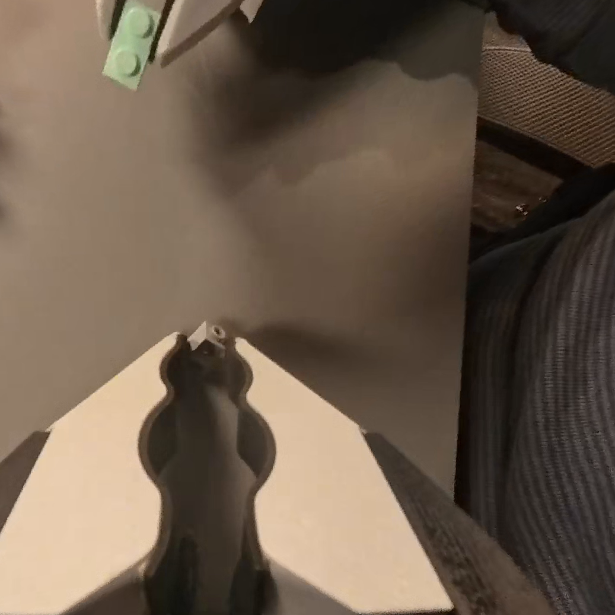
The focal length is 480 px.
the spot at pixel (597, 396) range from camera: 182 millimeters
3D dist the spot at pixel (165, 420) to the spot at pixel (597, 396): 153 millimeters
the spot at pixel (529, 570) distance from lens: 169 millimeters
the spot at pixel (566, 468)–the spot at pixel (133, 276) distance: 159 millimeters
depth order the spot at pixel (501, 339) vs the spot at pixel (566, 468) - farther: the spot at pixel (501, 339)
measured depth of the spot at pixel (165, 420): 95 millimeters
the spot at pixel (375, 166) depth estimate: 214 millimeters
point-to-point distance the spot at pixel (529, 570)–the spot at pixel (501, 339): 92 millimeters
